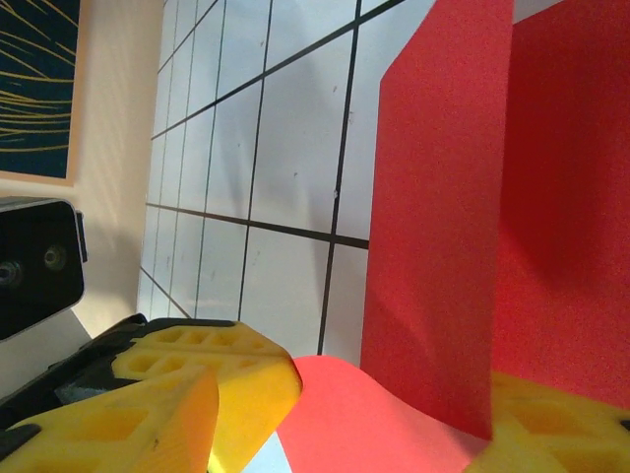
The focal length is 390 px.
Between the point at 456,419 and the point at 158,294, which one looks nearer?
the point at 456,419

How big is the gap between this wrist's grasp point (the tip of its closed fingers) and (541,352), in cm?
5.9

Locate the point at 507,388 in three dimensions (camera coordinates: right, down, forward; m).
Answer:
(0.037, 0.028, 0.074)

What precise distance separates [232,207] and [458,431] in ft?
0.79

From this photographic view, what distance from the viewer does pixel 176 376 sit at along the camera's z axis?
83 millimetres

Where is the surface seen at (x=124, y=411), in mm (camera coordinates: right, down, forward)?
(-36, 32, 72)

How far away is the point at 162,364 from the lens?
130 mm

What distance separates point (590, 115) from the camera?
0.313 feet

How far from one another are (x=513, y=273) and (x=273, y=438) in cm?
17.0

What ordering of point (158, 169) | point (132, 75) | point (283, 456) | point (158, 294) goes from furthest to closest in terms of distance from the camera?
point (132, 75) → point (158, 169) → point (158, 294) → point (283, 456)

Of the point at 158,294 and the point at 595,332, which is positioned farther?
the point at 158,294

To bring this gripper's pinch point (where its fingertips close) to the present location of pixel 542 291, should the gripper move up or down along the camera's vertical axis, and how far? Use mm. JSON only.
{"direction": "up", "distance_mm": 21}

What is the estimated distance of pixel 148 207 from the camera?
59.0cm

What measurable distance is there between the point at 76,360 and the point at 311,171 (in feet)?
0.43

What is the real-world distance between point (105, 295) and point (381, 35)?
658 mm

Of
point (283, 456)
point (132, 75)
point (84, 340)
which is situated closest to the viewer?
point (84, 340)

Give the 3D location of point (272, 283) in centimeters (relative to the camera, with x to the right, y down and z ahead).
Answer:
(-2.5, 2.5, 23.3)

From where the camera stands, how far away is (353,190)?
0.566ft

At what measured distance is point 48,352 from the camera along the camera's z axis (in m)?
0.15

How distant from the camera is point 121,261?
0.67 m

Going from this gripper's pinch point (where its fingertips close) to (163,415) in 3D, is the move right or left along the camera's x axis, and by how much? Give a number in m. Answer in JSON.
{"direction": "left", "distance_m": 0.029}

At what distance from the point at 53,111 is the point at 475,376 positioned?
2.356 feet

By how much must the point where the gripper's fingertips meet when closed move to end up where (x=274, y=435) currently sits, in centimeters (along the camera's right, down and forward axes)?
(-2.5, 7.5, 12.6)

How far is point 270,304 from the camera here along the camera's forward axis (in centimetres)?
23.4

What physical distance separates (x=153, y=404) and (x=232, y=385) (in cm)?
4.9

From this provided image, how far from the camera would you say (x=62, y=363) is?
0.14 meters

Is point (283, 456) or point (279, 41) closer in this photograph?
point (283, 456)
